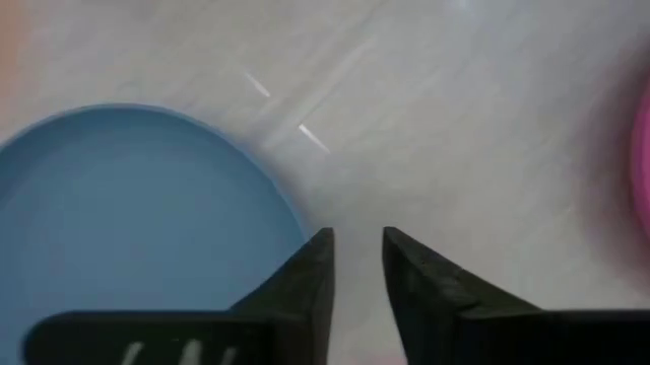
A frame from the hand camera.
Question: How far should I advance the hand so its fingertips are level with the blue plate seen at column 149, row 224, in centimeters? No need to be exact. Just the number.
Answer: 7

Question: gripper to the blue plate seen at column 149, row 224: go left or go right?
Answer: left

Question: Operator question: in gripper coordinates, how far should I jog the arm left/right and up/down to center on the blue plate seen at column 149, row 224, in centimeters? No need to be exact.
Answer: 11 to the left, 3 down

